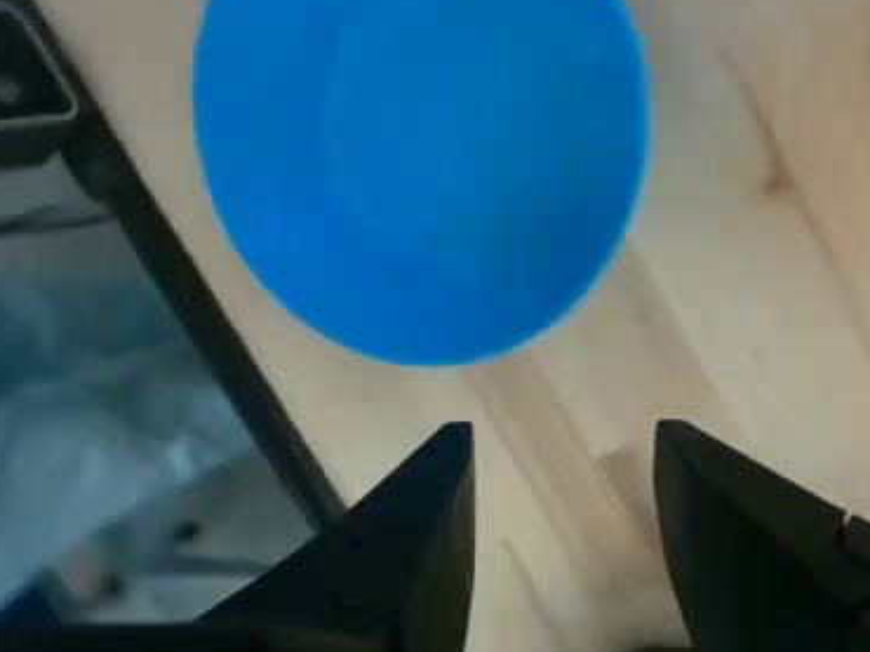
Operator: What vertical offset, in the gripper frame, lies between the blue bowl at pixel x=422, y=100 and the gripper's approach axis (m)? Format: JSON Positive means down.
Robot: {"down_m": -0.042}
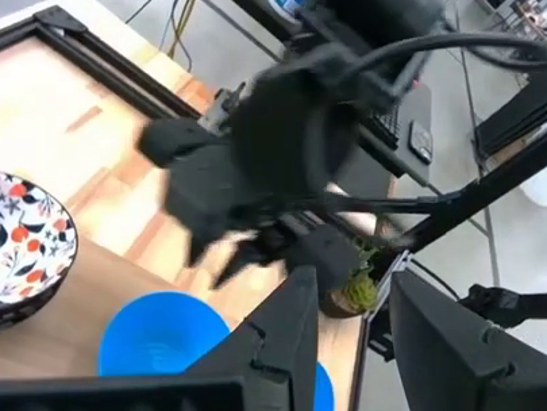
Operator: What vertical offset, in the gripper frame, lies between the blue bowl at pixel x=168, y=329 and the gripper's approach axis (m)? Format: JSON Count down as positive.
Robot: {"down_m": 0.184}
